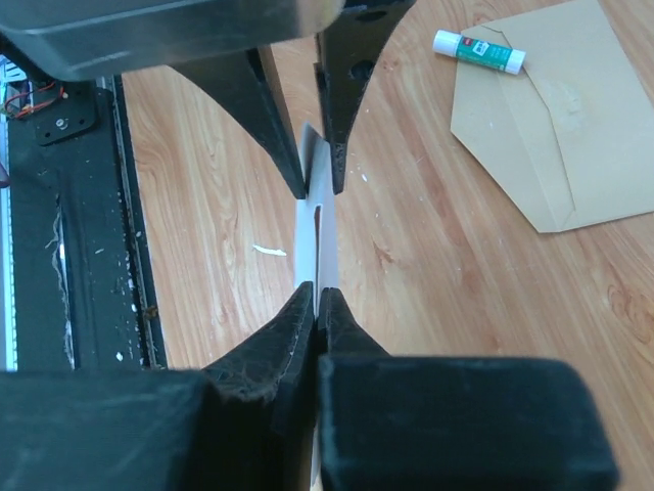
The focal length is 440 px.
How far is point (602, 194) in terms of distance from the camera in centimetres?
34.7

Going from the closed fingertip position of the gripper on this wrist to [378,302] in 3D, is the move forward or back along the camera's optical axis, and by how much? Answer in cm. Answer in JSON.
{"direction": "forward", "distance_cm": 20.8}

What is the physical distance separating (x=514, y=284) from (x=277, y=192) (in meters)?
0.219

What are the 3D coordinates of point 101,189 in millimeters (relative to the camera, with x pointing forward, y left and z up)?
(443, 226, 56)

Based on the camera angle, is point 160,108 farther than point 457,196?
Yes

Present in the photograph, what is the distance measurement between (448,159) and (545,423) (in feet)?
1.232

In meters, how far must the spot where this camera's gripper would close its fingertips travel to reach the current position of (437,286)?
0.223

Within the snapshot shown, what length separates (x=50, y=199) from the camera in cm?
44.8

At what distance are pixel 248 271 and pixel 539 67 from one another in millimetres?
322

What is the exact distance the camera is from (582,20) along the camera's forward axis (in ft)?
1.311

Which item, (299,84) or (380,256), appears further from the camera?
(299,84)

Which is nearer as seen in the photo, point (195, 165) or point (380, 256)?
point (380, 256)

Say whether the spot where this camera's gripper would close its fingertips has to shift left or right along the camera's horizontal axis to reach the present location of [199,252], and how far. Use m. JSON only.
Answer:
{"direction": "left", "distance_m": 0.114}

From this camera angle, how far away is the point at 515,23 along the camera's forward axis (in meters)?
0.412

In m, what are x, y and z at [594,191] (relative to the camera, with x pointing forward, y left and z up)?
(0.349, -0.217, 0.044)

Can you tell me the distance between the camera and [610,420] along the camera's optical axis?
11.87 inches

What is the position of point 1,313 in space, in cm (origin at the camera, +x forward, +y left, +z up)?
(41.9, 30.8, -6.4)

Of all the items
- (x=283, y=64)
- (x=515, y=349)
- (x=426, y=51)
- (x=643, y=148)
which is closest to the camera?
(x=515, y=349)

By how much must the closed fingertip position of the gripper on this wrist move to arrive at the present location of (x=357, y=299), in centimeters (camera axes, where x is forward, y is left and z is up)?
(21.2, -2.7, -2.7)

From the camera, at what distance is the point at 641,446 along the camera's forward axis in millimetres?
293

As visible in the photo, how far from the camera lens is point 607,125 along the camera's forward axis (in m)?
0.364

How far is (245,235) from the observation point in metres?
0.399

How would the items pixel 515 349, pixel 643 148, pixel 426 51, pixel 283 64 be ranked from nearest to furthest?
1. pixel 515 349
2. pixel 643 148
3. pixel 426 51
4. pixel 283 64

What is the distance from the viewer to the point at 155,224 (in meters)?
0.420

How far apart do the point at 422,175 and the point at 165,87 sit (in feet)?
0.961

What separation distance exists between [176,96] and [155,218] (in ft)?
0.451

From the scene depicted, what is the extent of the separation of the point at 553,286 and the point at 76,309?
41.3 centimetres
